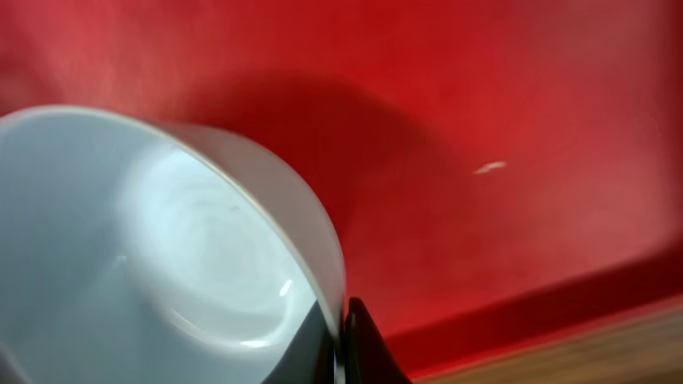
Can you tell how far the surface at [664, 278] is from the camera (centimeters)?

14.0 cm.

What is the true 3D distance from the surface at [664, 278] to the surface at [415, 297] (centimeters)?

10.1 cm.

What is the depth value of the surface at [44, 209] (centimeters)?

10.5 cm.

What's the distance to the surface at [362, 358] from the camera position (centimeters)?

6.1 cm.

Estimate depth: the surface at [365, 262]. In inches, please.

5.5 in.

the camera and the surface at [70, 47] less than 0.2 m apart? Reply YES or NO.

YES.

